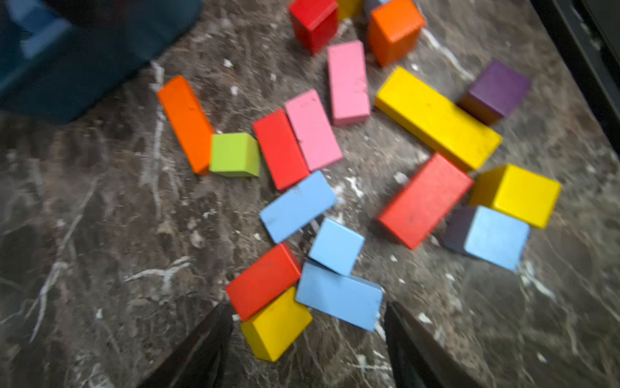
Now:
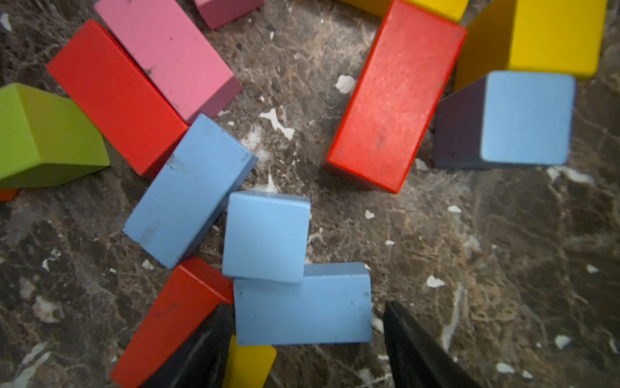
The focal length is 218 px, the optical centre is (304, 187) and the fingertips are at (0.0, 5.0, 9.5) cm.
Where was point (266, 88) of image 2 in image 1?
[354, 165]
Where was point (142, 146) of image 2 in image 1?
[283, 175]
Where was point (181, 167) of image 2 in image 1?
[299, 192]
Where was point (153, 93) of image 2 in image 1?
[298, 152]
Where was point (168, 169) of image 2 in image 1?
[292, 191]
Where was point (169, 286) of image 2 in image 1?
[271, 252]
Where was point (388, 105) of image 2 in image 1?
[420, 203]
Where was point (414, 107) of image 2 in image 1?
[433, 209]
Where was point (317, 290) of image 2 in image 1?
[350, 287]
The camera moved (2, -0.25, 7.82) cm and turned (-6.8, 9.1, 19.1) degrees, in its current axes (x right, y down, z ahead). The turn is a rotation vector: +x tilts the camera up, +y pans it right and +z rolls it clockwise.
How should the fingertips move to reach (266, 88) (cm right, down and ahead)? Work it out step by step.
Same point in image 1: (354, 165)
Lens distortion: small, but non-square pixels can throw off triangulation
Depth by eye ~ 10.7 cm
Right of the camera ~ -1.9 cm
Down from the camera ~ -4.6 cm
From the fingertips = (right, down, depth) - fingertips = (-1.9, -4.6, 10.7) - (0.0, 5.0, 9.5) = (-1.9, -9.6, 1.2) cm
Would closing now pinch that exact spot? no
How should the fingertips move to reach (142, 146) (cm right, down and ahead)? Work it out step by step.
Same point in image 1: (283, 175)
Lens distortion: small
Corrected for the turn = (283, 175) rotated by (6.8, -9.1, -19.1) degrees = (240, 162)
Parallax in x = 240 - 142 = 98 px
Pixels from centre = 240 - 304 = -64 px
Depth = (focal length * move right - pixels from centre * move ahead) / parallax = (218 * 2 - (-64) * 7.82) / 98 = (436 - (-500.48)) / 98 = 936.48 / 98 = 9.6 cm
Right of the camera = (x - centre x) * depth / focal length = (142 - 304) * 9.6 / 218 = -7.1 cm
Down from the camera = (y - centre y) * depth / focal length = (146 - 187) * 9.6 / 218 = -1.8 cm
From the fingertips = (right, down, depth) - fingertips = (-7.1, -1.8, 9.6) - (0.0, 5.0, 9.5) = (-7.1, -6.8, 0.1) cm
Would closing now pinch that exact spot? no
